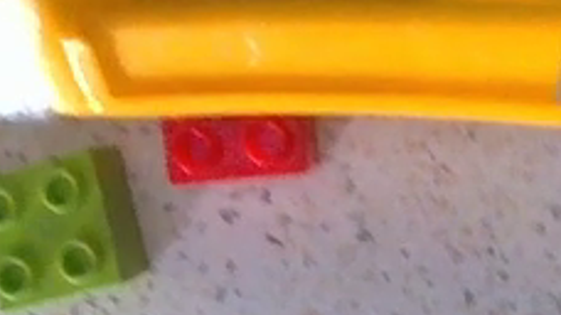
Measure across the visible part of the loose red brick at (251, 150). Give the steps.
True size ≈ 3.3 cm
Endpoints: (166, 153), (319, 149)
Size in pixels = sqrt((319 - 166)^2 + (153 - 149)^2) = 153 px
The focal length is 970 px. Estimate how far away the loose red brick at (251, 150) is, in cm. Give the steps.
Distance = focal length * true size / size in pixels = 970 * 3.3 / 153 = 20.9 cm
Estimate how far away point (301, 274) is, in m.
0.222
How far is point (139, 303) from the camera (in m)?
0.231
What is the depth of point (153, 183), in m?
0.233
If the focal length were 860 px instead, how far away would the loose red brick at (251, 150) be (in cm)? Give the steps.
Distance = focal length * true size / size in pixels = 860 * 3.3 / 153 = 18.5 cm
